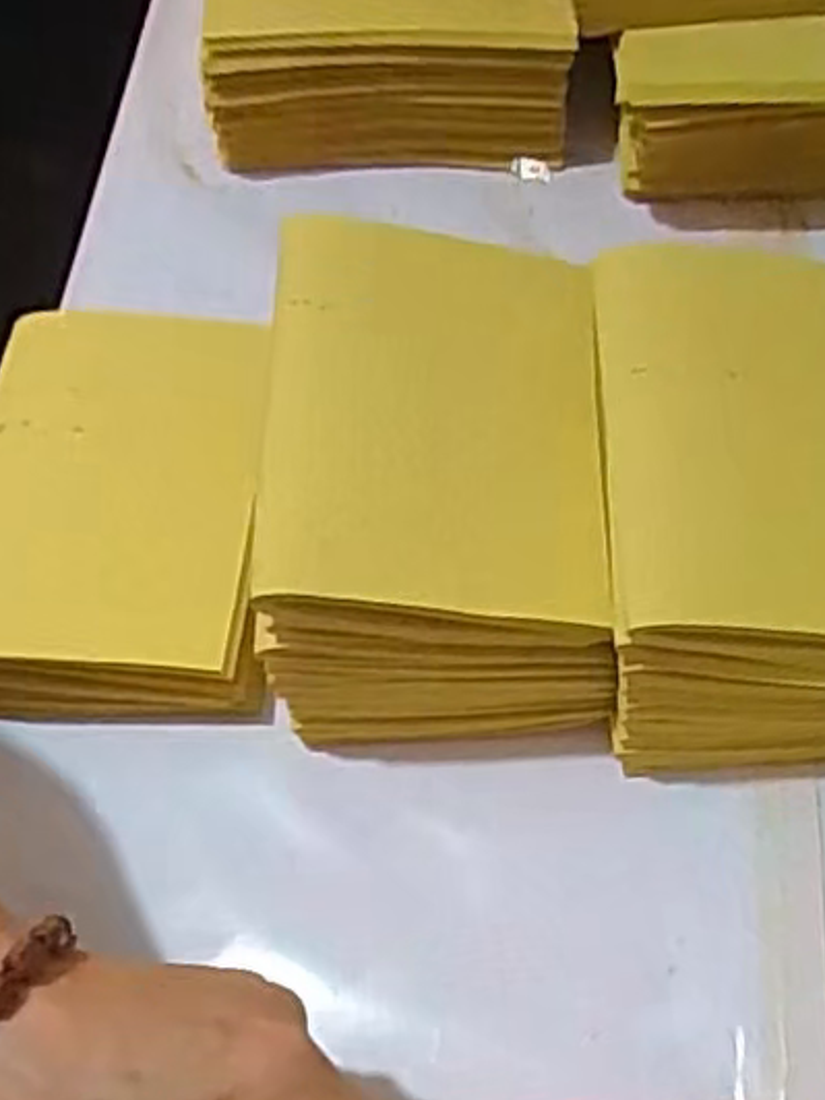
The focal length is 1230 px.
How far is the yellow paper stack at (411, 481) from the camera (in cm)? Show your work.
Opposite edges: (424, 232), (424, 743)
Real size ≈ 18.3 cm
Size in the image = 743 - 232 = 511 px
Depth = focal length * real size / size in the image = 1230 * 18.3 / 511 = 44.0 cm
